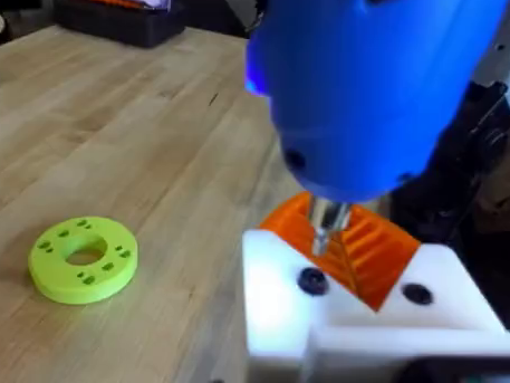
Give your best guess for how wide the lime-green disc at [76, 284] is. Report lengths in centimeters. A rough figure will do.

Around 9 cm across.

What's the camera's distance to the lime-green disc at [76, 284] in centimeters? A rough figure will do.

Approximately 32 cm.

